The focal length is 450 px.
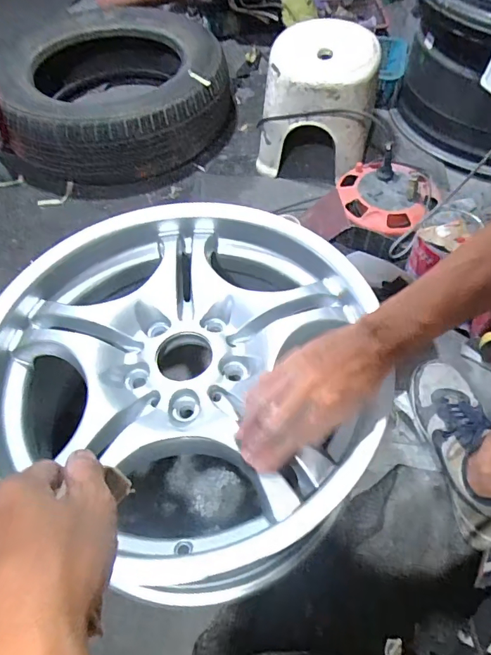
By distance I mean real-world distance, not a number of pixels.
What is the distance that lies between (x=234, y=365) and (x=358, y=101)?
615 millimetres

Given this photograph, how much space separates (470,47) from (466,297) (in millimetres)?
707

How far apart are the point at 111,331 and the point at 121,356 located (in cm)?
3.8

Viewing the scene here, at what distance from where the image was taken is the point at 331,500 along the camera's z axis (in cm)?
41.0

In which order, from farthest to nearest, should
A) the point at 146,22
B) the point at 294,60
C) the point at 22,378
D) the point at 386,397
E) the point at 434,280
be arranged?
the point at 146,22 > the point at 294,60 > the point at 22,378 > the point at 386,397 > the point at 434,280

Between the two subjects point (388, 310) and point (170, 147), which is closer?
point (388, 310)

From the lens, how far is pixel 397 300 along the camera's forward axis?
424mm

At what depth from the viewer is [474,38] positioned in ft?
2.65

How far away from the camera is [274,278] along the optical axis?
647mm

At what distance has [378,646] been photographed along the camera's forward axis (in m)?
0.54

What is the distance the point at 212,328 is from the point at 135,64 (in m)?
0.92

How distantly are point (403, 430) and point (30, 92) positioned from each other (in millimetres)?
967

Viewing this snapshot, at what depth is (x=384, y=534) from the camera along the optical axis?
601mm

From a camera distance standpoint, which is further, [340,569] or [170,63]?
[170,63]

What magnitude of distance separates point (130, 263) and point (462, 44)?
2.477ft

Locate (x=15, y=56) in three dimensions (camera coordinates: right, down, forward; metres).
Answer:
(-0.528, -0.625, 1.029)

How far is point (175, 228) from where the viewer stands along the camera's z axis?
64.4 centimetres

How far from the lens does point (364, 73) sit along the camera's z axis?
829 millimetres

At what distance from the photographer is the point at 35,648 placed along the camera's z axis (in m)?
0.16

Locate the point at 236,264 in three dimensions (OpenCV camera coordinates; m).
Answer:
(-0.013, -0.093, 0.663)

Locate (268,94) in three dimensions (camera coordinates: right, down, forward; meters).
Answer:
(0.047, -0.474, 0.899)

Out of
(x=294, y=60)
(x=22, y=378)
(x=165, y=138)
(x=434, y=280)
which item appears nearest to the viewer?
(x=434, y=280)
